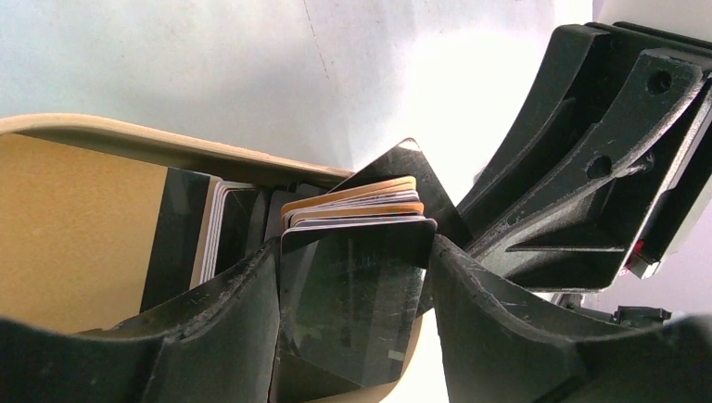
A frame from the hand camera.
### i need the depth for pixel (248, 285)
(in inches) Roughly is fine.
4 in

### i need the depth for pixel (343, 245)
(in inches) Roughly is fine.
5 in

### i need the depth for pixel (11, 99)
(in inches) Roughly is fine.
4 in

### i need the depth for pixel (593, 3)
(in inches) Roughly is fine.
25 in

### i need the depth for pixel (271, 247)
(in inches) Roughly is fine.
5 in

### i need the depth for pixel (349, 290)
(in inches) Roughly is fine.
5 in

